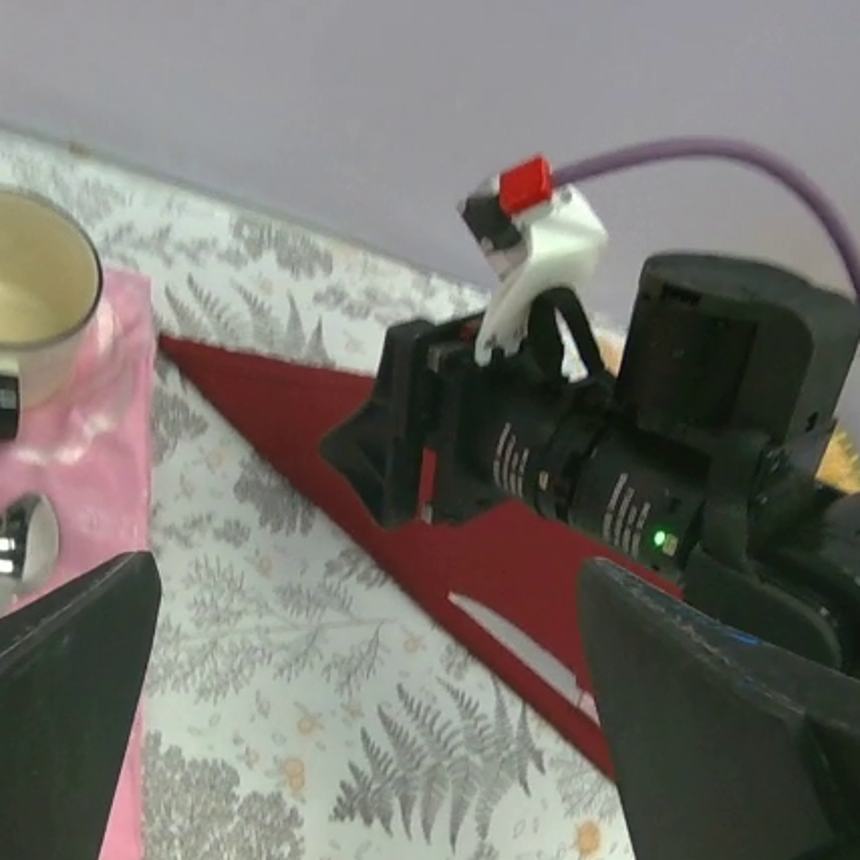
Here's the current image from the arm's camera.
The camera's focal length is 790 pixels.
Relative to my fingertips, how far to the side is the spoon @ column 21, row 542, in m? Something like 0.176m left.
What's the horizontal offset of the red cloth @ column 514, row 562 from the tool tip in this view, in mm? Close to 102mm right.
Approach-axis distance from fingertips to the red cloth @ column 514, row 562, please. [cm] 23.5cm or so.
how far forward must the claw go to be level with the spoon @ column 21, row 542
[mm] Around 147mm to go.
